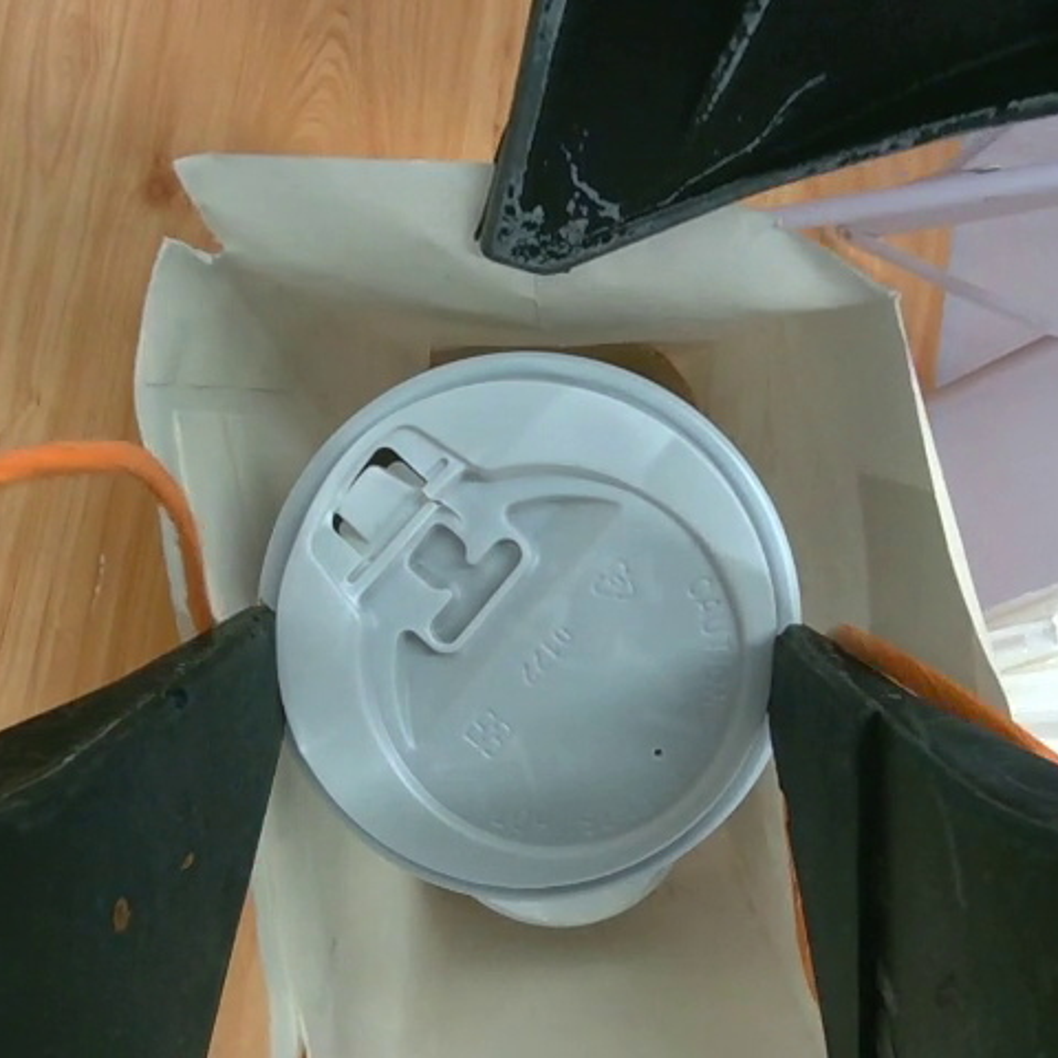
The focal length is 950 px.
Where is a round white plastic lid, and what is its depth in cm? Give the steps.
Location: (530, 567)
Opposite edges: (484, 358), (589, 885)
Size in pixels = sqrt((589 - 484)**2 + (885 - 358)**2) = 537 px
True size ~ 7.9 cm
Distance = focal length * true size / size in pixels = 950 * 7.9 / 537 = 14.0 cm
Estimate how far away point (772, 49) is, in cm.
11.0
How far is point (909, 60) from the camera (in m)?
0.108
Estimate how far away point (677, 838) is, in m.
0.139
